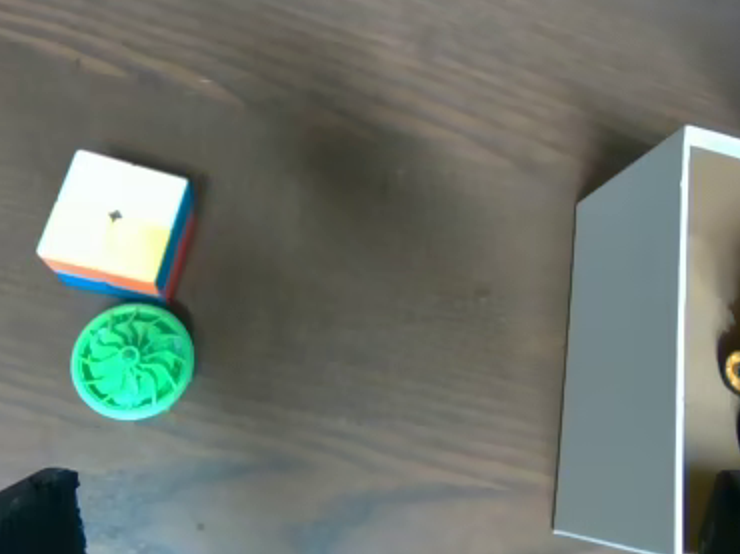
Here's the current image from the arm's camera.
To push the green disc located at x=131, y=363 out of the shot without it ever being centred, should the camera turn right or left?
right
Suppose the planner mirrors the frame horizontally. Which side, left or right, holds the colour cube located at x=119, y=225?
right
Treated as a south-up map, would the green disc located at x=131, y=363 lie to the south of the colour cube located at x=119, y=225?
no
